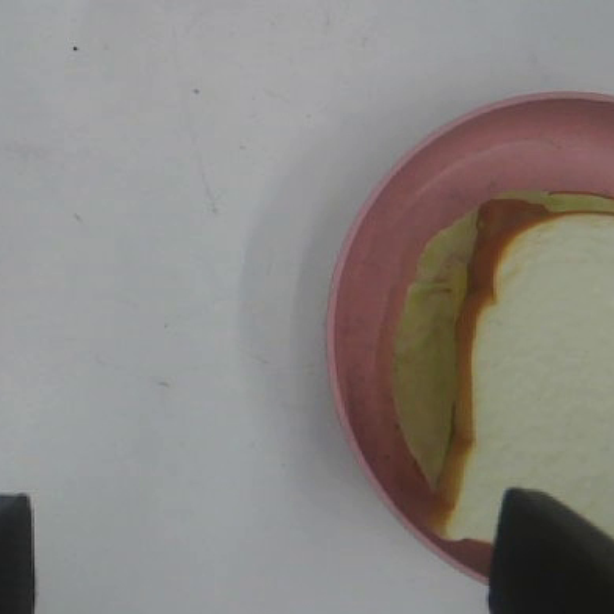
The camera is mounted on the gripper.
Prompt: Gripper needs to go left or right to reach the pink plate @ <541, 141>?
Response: Hmm, right.

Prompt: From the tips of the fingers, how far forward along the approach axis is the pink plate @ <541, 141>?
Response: That'd be 24.8 centimeters.

